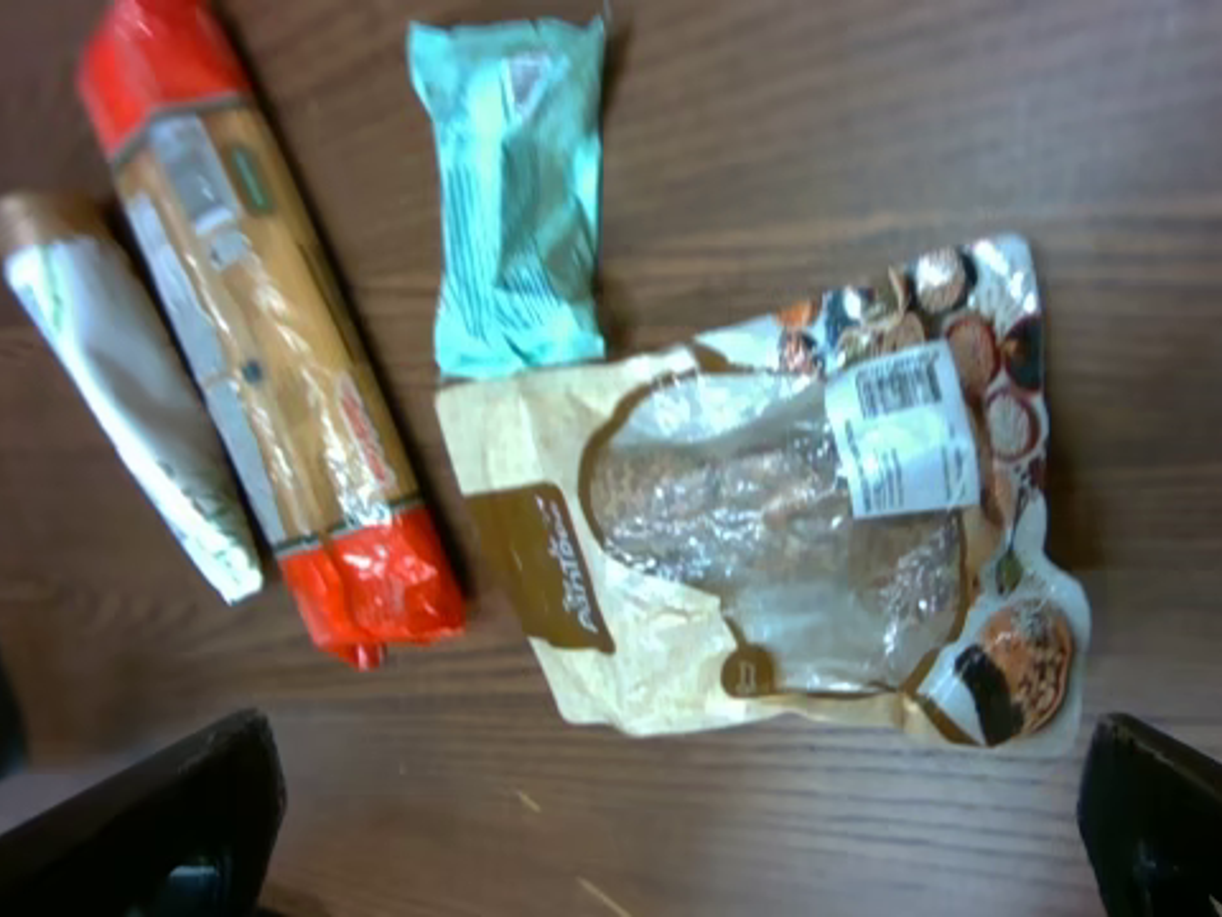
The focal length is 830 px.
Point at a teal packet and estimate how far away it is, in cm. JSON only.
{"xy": [507, 77], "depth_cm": 26.8}
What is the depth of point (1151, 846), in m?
0.081
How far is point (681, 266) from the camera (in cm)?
29.6
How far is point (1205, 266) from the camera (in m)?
0.231
